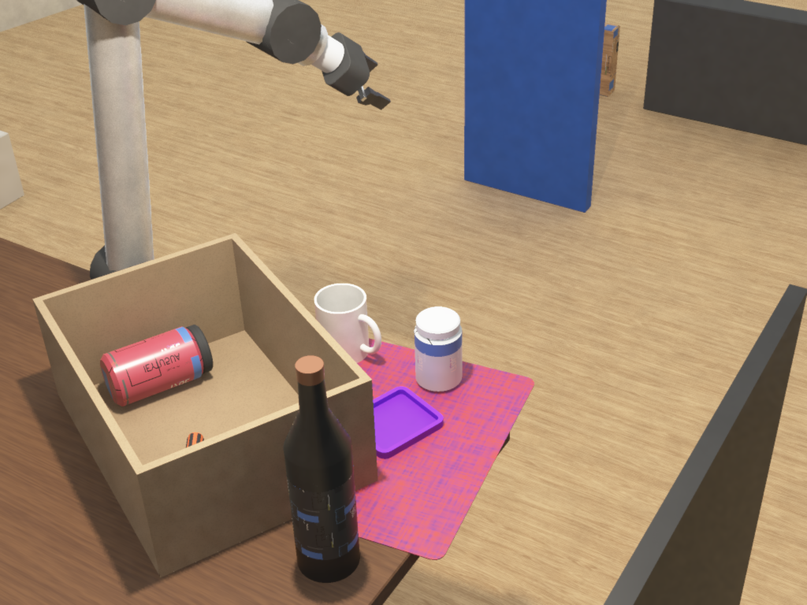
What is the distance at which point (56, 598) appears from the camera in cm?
134.3

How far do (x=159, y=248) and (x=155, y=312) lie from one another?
177.8 centimetres

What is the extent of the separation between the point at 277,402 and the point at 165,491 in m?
0.334

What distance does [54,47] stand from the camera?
15.178 ft

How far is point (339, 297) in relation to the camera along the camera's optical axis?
169.4cm

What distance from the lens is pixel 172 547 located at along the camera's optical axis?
134.7 cm

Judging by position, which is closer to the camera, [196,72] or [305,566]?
[305,566]

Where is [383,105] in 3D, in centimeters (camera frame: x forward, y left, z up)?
(180.6, 3.2, 31.1)

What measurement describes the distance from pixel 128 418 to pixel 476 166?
2.176 metres

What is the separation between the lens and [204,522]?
4.444 ft

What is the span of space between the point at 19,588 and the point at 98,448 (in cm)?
19.6

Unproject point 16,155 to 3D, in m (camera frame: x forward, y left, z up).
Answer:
(3.881, 1.317, 0.500)

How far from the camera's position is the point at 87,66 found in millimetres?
4464

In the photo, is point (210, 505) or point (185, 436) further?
point (185, 436)

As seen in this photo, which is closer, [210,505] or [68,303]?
[210,505]

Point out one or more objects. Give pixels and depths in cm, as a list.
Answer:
- mug (347, 322): 163.3 cm
- bottle (321, 482): 125.3 cm

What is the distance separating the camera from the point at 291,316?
1533mm

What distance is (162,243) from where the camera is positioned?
3.400 m
